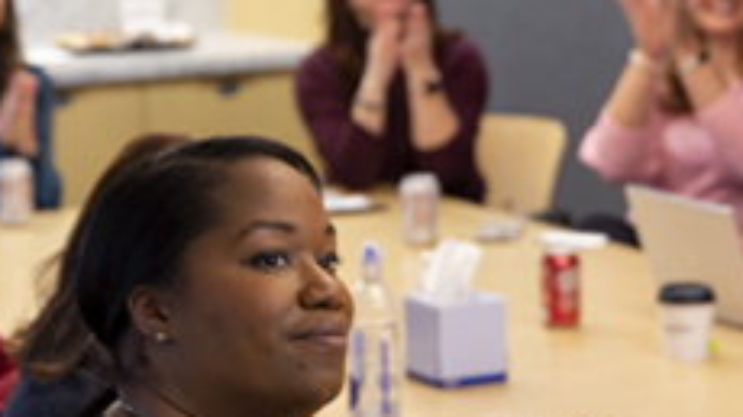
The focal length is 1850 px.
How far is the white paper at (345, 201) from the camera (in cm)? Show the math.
Endpoints: (322, 199), (373, 208)
Physical size ≈ 12.2 cm
Apparent size = √((373 − 322)² + (208 − 199)²) = 52 px
Distance from the camera = focal length × physical size ÷ apparent size = 1850 × 12.2 ÷ 52 = 434.0 cm
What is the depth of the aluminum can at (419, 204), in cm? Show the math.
Endpoints: (419, 172), (418, 245)
Physical size ≈ 15.6 cm
Apparent size = √((419 − 418)² + (245 − 172)²) = 73 px
Distance from the camera = focal length × physical size ÷ apparent size = 1850 × 15.6 ÷ 73 = 395.3 cm
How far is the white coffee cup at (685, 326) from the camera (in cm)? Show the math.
Endpoints: (685, 281), (685, 361)
Physical size ≈ 12.3 cm
Apparent size = 361 − 281 = 80 px
Distance from the camera = focal length × physical size ÷ apparent size = 1850 × 12.3 ÷ 80 = 284.4 cm
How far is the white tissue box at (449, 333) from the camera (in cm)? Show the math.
Endpoints: (405, 339), (507, 339)
Physical size ≈ 15.3 cm
Apparent size = 507 − 405 = 102 px
Distance from the camera = focal length × physical size ÷ apparent size = 1850 × 15.3 ÷ 102 = 277.5 cm
